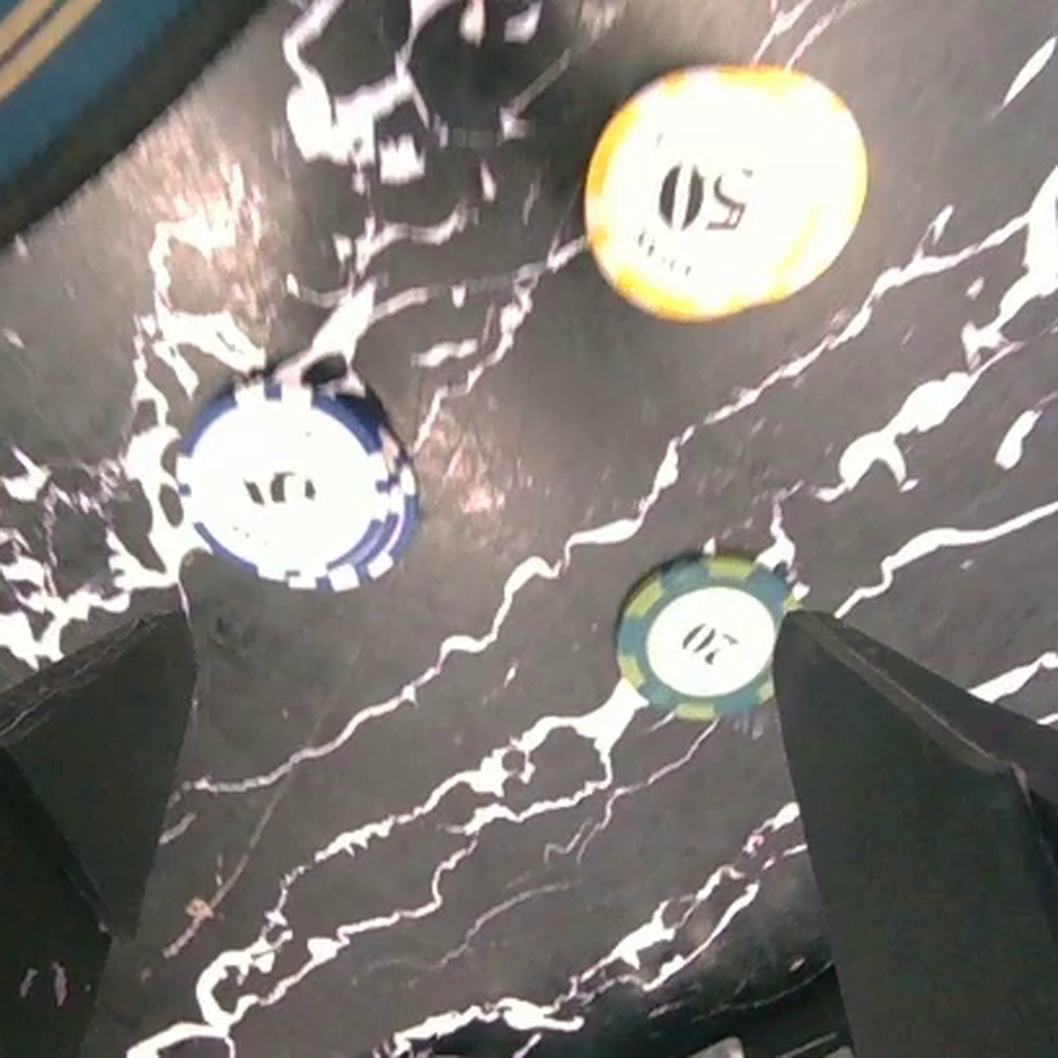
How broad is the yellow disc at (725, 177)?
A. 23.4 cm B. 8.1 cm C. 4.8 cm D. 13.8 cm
C
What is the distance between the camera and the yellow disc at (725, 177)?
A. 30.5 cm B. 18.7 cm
B
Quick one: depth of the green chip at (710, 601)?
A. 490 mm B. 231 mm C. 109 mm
B
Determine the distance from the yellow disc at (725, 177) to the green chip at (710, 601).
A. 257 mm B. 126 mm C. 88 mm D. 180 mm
C
